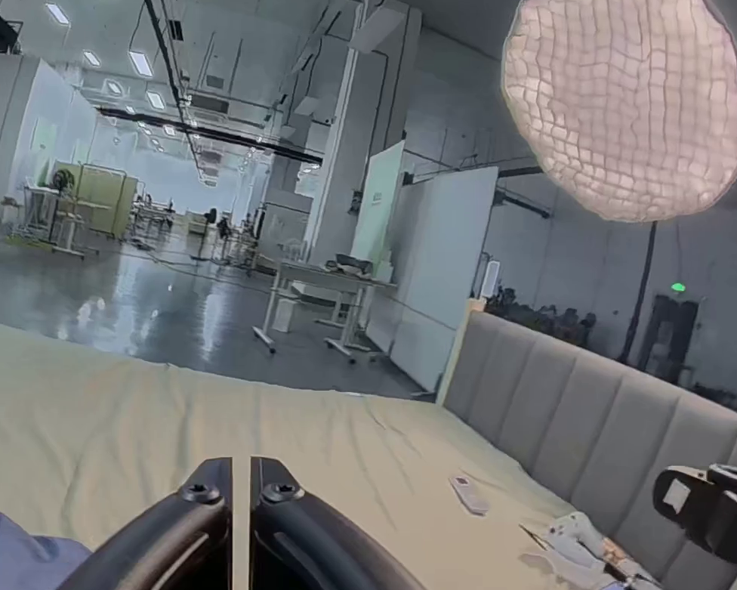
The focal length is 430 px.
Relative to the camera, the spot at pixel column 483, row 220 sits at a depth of 312 cm.
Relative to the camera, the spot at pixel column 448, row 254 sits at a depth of 353 cm.
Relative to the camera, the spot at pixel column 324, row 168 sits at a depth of 662 cm.
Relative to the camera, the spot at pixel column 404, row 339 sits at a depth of 395 cm.
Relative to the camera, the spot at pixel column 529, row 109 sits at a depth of 138 cm.
